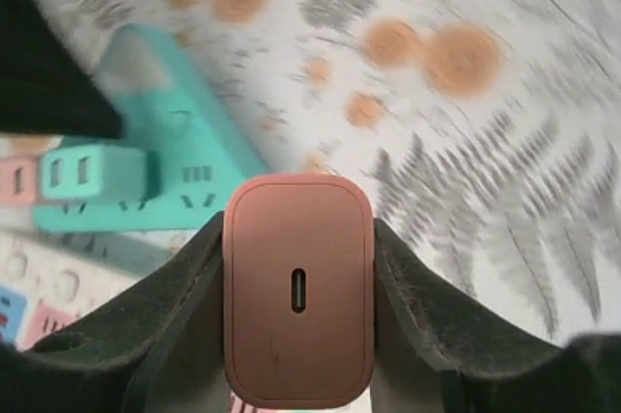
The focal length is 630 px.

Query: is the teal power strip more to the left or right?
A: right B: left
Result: B
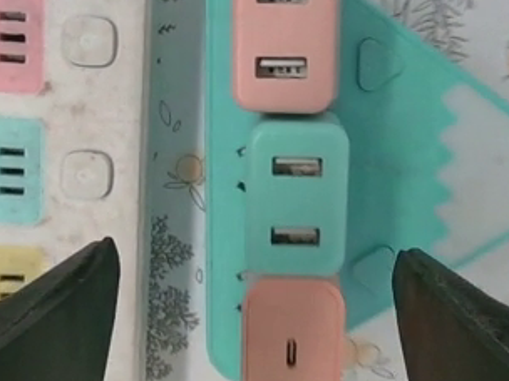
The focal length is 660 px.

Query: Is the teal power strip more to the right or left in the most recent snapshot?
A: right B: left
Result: A
